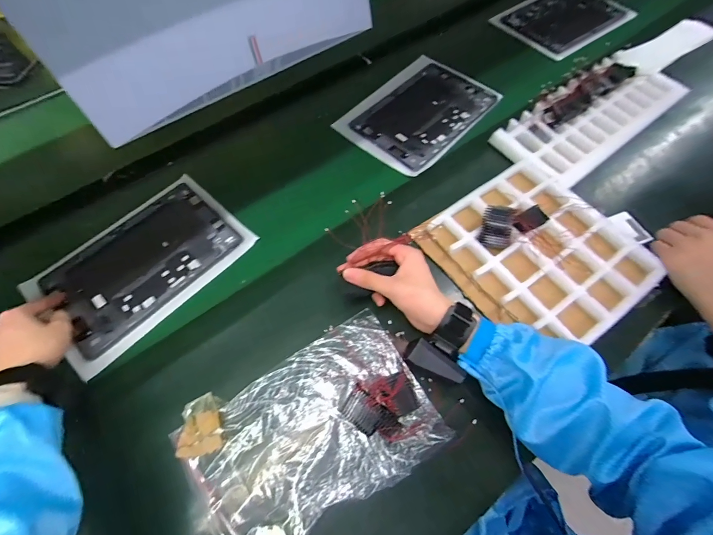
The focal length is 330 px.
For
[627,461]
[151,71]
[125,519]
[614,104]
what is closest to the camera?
[627,461]

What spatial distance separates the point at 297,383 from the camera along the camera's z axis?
407 mm

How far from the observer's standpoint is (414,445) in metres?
0.372

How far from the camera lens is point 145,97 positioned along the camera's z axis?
505 mm

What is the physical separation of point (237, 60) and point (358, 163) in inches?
10.97

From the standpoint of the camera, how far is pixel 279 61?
20.93 inches

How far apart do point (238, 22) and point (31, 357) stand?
0.590m

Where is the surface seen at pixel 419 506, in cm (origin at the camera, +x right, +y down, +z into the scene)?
(7.1, 27.1, 37.0)

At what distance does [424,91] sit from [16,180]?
2.892 feet

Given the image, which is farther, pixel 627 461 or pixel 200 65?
pixel 200 65

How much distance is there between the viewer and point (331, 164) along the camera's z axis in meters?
0.611

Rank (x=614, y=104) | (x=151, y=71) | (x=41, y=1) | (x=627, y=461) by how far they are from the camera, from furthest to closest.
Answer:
1. (x=614, y=104)
2. (x=151, y=71)
3. (x=41, y=1)
4. (x=627, y=461)

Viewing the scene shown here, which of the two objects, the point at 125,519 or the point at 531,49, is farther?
the point at 531,49

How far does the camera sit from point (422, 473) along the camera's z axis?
386 mm

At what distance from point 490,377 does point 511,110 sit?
0.465m

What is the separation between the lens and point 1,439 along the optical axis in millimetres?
271

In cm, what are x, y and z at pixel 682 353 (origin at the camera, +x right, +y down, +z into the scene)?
(54.0, 14.3, 53.8)

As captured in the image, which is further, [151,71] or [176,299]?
[151,71]

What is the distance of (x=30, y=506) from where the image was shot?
252 mm

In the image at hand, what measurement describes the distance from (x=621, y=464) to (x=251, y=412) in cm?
39.0

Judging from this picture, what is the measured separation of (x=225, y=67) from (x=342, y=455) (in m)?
0.637

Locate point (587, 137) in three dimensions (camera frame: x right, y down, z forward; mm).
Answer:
(392, -220, 552)

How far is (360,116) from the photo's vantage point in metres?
0.624
